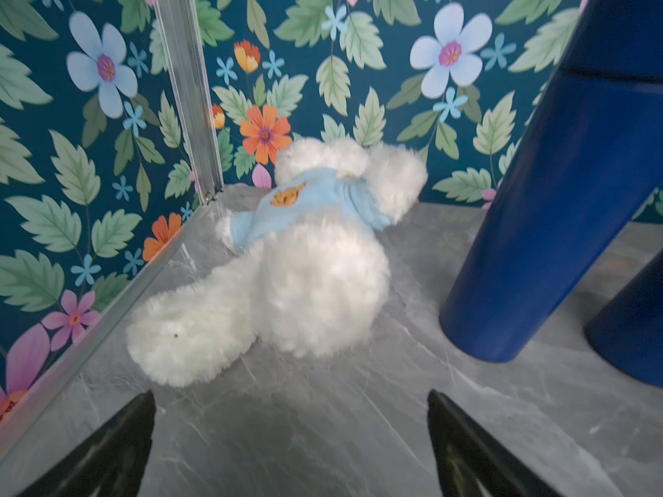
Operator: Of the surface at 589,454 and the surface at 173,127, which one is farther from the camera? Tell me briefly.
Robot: The surface at 173,127 is further.
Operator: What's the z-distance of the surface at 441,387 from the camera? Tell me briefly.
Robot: I'd say 22.8 centimetres.
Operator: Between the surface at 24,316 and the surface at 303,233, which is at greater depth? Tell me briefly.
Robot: the surface at 24,316
